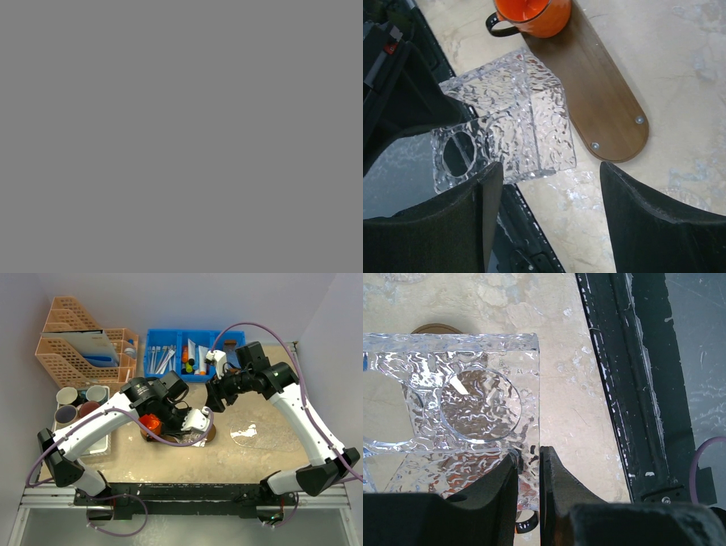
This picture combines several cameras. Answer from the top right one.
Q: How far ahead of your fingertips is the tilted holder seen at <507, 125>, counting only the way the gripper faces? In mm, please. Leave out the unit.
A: 42
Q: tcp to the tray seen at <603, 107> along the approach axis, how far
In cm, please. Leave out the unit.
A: 19.1
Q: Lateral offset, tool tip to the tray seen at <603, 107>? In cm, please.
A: 7.8 right
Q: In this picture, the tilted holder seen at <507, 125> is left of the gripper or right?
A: left
